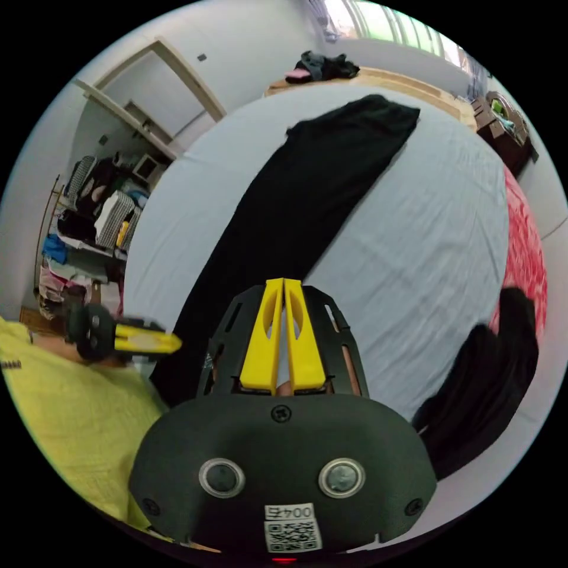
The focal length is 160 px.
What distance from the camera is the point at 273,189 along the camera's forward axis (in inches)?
11.43

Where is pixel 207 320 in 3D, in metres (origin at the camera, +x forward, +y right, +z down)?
(0.288, -0.145, 0.061)

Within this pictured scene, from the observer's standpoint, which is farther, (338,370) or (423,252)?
(423,252)

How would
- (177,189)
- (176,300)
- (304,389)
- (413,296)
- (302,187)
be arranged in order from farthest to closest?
(177,189)
(176,300)
(302,187)
(413,296)
(304,389)

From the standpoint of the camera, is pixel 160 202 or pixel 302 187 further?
pixel 160 202

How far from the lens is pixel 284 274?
257 millimetres

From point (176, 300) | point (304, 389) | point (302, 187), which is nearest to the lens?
point (304, 389)

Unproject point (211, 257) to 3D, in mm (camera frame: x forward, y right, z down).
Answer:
(308, -145, -61)

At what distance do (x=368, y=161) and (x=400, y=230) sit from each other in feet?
0.50

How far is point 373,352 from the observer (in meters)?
0.21

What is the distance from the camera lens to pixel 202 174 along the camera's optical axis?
420 mm

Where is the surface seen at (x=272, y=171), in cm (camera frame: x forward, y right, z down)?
(30.1, -2.4, -24.9)

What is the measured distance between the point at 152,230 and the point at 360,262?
64.7cm

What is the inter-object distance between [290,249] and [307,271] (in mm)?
44

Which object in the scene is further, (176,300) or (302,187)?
(176,300)

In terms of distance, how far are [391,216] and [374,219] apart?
3.3 cm

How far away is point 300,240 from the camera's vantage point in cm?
25.5

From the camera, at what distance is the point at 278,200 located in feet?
0.92

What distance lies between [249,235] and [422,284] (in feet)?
0.98

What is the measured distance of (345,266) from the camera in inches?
9.53

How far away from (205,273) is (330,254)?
0.24m

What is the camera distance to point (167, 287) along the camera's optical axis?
1.190ft

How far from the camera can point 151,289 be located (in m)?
0.39
